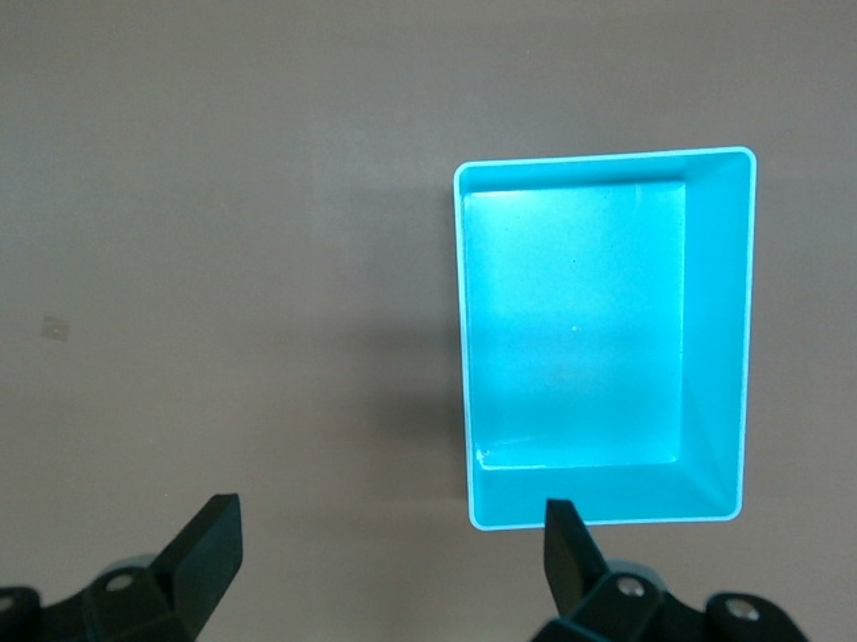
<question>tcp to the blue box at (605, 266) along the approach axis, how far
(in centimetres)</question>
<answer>36.6 cm.</answer>
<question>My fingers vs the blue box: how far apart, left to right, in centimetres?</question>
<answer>Right 18.9 cm.</answer>
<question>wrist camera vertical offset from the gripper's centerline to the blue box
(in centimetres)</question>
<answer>Up 7.4 cm.</answer>
